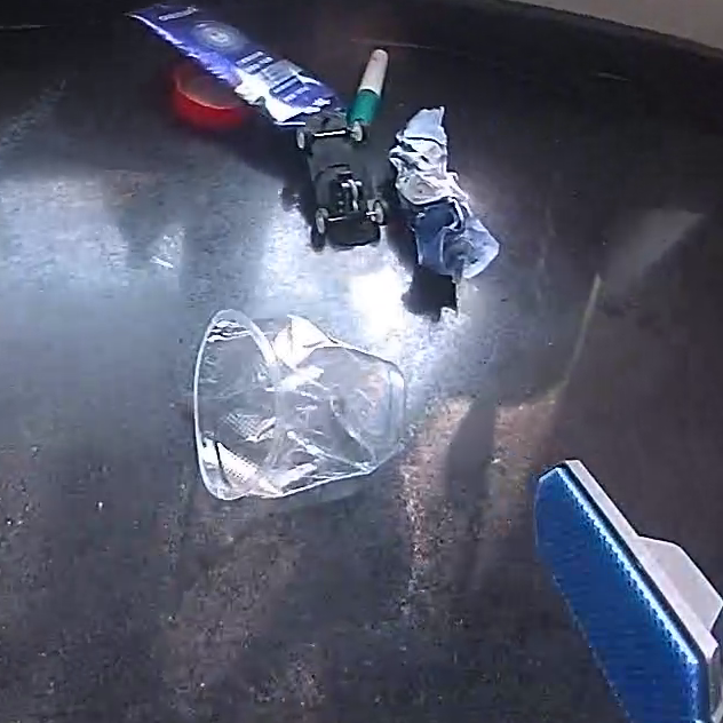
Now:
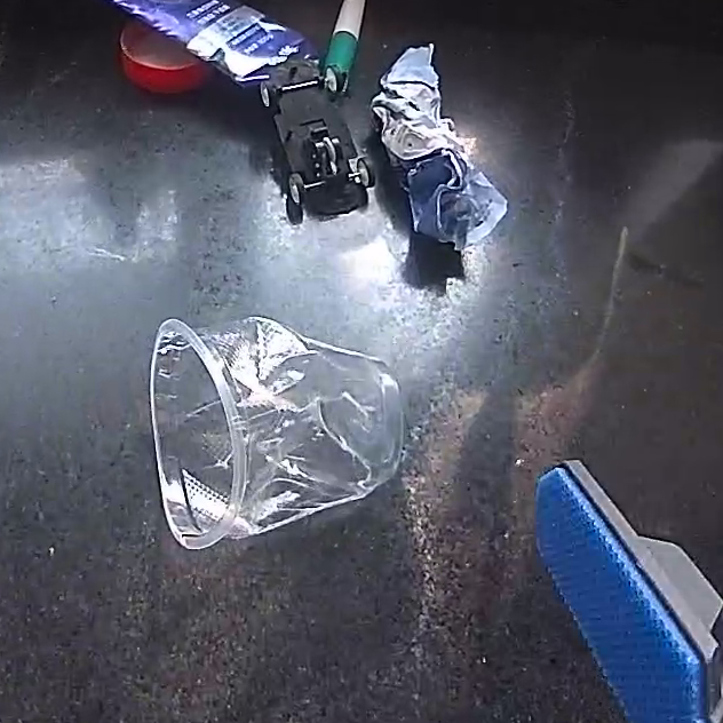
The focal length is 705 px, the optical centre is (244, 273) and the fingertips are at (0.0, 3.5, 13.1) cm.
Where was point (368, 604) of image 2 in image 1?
[366, 567]
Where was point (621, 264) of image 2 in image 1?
[592, 307]
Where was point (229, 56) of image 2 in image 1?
[270, 102]
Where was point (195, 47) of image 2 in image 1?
[241, 91]
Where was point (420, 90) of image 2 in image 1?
[431, 146]
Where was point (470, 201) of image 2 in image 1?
[468, 243]
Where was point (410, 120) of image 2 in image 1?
[421, 171]
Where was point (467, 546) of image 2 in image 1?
[449, 526]
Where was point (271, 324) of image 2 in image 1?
[304, 322]
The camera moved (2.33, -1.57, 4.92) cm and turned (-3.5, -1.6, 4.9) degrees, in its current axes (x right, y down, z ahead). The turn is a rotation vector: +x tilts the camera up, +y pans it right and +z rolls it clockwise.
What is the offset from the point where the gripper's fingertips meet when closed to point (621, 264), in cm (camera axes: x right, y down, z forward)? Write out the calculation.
Same point in image 1: (592, 307)
Lens distortion: noticeable, but triangulation still works here
Corrected for the turn = (592, 307) rotated by (3.5, 1.6, -4.9) degrees = (617, 233)
Parallax in y = 233 - 264 = -31 px
Pixels from centre = 233 - 273 = -40 px
Depth = (focal length * move down - pixels from centre * move ahead) / parallax = (705 * (-1.57) - (-40) * 4.92) / (-31) = (-1106.85 - (-196.8)) / (-31) = -910.05 / (-31) = 29.4 cm
Right of the camera: about 17.5 cm
Down from the camera: about -0.4 cm
From the fingertips = (right, down, depth) - fingertips = (17.5, -0.4, 29.4) - (0.0, 3.5, 13.1) = (17.5, -3.9, 16.3) cm
Is that point where the fingertips would close? no
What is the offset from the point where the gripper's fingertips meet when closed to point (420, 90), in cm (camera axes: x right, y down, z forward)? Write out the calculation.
Same point in image 1: (431, 146)
Lens distortion: small
Corrected for the turn = (431, 146) rotated by (3.5, 1.6, -4.9) degrees = (441, 83)
Parallax in x = 441 - 420 = 21 px
Pixels from centre = 441 - 244 = 197 px
Depth = (focal length * move right - pixels from centre * move ahead) / parallax = (705 * 2.33 - 197 * 4.92) / 21 = (1642.65 - 969.24) / 21 = 673.41 / 21 = 32.1 cm
Right of the camera: about 8.3 cm
Down from the camera: about -8.7 cm
From the fingertips = (right, down, depth) - fingertips = (8.3, -8.7, 32.1) - (0.0, 3.5, 13.1) = (8.3, -12.2, 19.0) cm
Is that point where the fingertips would close? no
